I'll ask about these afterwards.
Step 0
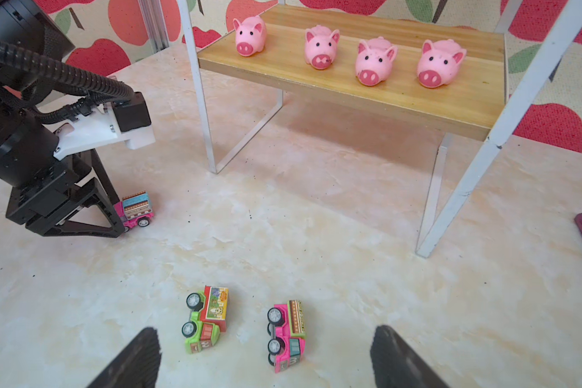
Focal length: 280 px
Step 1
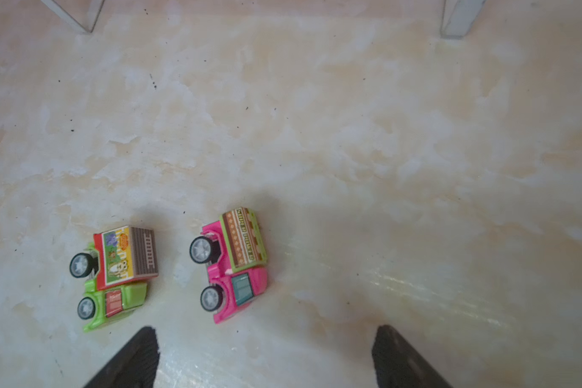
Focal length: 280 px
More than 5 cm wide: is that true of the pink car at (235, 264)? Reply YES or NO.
NO

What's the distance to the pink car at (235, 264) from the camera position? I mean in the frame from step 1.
The pink car at (235, 264) appears at a camera distance of 14.3 cm.

